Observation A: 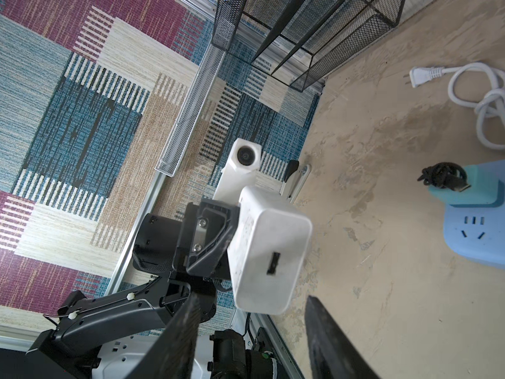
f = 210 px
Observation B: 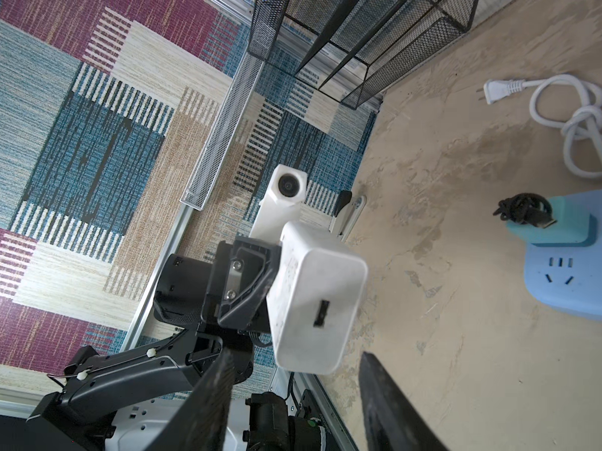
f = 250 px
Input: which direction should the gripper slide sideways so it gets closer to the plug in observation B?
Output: right
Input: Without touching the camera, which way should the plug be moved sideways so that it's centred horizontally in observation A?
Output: left
